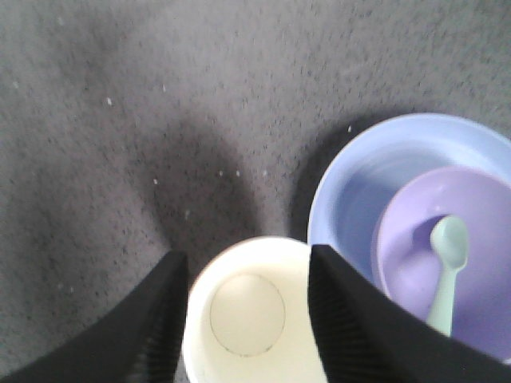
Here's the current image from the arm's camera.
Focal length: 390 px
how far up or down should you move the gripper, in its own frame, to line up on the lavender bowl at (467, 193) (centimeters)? Down by 5.5cm
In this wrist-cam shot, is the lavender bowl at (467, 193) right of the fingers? Yes
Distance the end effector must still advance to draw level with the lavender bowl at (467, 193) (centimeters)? Roughly 17.6cm
